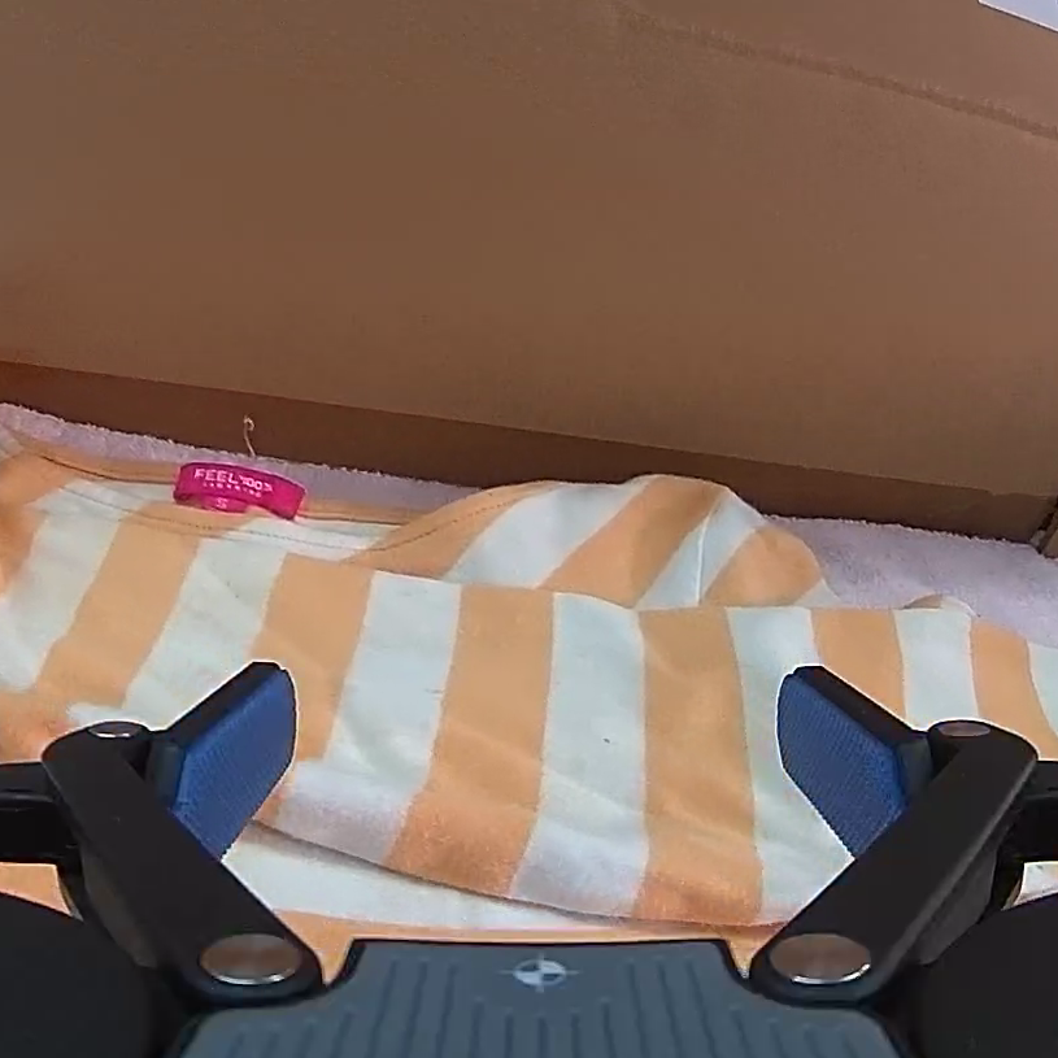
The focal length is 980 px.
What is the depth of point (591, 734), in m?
0.223
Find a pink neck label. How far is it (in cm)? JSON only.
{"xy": [238, 488], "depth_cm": 27.5}
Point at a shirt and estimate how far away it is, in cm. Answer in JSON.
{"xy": [534, 622], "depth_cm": 25.2}
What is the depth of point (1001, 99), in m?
0.244
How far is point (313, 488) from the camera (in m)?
0.307
